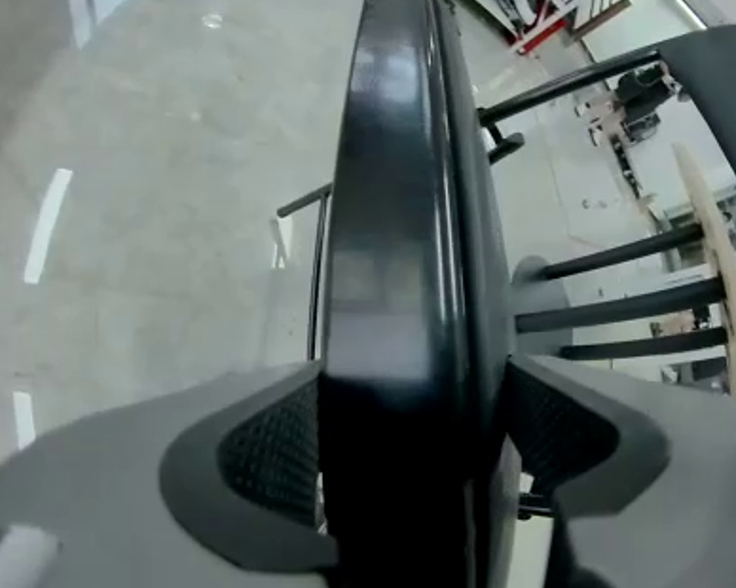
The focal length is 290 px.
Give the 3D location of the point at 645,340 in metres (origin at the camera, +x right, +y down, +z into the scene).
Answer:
(1.064, 0.254, 0.830)

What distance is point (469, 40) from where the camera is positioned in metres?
1.278

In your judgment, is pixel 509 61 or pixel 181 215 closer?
pixel 181 215

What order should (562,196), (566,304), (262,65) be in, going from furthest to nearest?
(562,196) → (566,304) → (262,65)

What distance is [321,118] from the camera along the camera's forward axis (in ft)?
2.430

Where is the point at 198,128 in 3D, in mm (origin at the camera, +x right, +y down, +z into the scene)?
(-424, -366, 576)

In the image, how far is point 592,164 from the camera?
2.146m

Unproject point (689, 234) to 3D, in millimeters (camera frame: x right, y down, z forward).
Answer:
(1199, -149, 655)

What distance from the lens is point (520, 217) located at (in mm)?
1196

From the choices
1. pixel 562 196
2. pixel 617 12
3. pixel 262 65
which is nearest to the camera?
pixel 262 65

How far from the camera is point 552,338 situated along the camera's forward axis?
3.745 ft

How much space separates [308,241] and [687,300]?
102.2 cm

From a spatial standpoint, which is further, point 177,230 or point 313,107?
point 313,107

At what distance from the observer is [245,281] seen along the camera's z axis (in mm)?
617

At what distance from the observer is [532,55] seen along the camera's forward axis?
1.865 metres

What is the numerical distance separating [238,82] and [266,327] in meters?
0.636

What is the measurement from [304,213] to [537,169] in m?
1.463

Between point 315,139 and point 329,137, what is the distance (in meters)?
0.042

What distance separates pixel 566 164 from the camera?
66.69 inches

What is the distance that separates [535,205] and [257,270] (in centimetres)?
138.0

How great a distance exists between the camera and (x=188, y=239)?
0.566 metres

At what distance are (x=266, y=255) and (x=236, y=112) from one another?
37.9 cm

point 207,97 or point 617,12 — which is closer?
point 207,97
